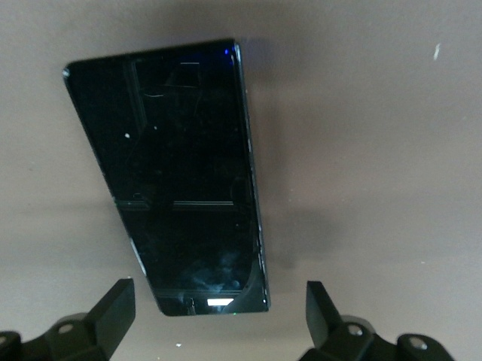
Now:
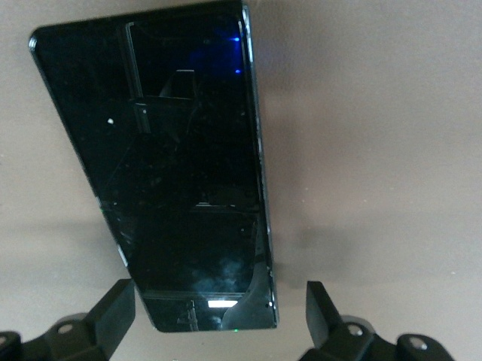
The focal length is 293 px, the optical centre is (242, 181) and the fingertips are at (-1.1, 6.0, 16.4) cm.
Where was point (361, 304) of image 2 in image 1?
[350, 283]
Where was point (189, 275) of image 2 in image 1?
[192, 265]
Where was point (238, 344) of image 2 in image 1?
[236, 326]
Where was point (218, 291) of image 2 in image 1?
[217, 278]
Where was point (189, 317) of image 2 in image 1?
[192, 301]
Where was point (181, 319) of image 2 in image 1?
[184, 303]
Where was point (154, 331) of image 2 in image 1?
[160, 314]
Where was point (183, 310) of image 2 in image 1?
[186, 294]
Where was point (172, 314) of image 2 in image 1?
[177, 298]
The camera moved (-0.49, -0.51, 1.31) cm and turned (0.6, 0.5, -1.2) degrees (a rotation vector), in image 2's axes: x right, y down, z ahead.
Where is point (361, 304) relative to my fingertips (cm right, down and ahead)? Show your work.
Same point in image 1: (350, 283)
Lens distortion: small
With the camera's turn undone = (350, 283) rotated by (-0.6, -0.5, 1.2) degrees = (345, 288)
Parallax in x = 345 - 361 = -16 px
Pixels from centre = 345 - 242 = 103 px
Depth = (focal length * move right - pixels from centre * move ahead) / parallax = (293 * (-0.49) - 103 * 1.31) / (-16) = (-143.57 - 134.93) / (-16) = -278.5 / (-16) = 17.4 cm
Right of the camera = (x - centre x) * depth / focal length = (361 - 242) * 17.4 / 293 = 7.1 cm
Down from the camera = (y - centre y) * depth / focal length = (304 - 181) * 17.4 / 293 = 7.3 cm
Offset = (right, down, depth) - fingertips = (7.1, 7.3, 17.4) - (-1.1, 6.0, 16.4) = (8.2, 1.3, 1.0) cm
Between the fingers? no
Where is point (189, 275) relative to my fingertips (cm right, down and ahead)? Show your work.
Same point in image 1: (192, 265)
Lens distortion: small
With the camera's turn undone = (192, 265) rotated by (-0.6, -0.5, 1.2) degrees = (187, 267)
Parallax in y = 267 - 275 = -8 px, too small to triangulate
Estimated depth ≈ 14.0 cm
Right of the camera = (x - centre x) * depth / focal length = (189 - 242) * 14.0 / 293 = -2.5 cm
Down from the camera = (y - centre y) * depth / focal length = (275 - 181) * 14.0 / 293 = 4.5 cm
Offset = (right, down, depth) - fingertips = (-2.5, 4.5, 14.0) - (-1.1, 6.0, 16.4) = (-1.4, -1.5, -2.4) cm
Between the fingers? maybe
